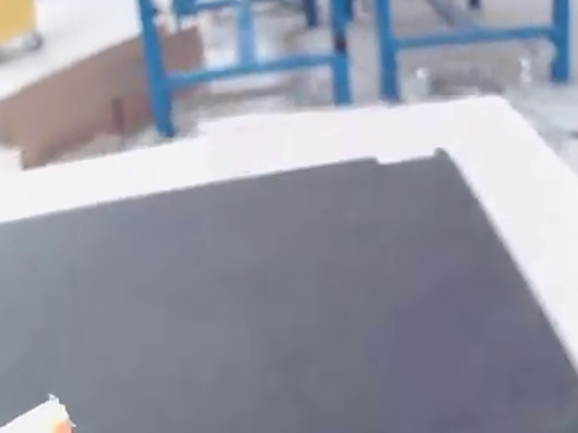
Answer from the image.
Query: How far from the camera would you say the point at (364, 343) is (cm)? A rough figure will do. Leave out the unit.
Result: 67
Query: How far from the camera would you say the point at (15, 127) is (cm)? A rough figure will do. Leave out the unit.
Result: 329
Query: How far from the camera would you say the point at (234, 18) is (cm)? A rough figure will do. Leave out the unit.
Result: 514
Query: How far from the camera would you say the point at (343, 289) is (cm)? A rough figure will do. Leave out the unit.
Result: 75
